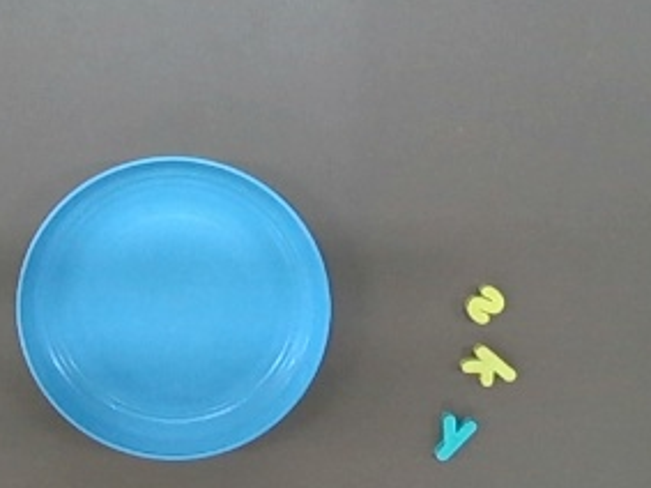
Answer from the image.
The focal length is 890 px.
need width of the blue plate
19.8 cm
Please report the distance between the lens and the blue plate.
58.0 cm
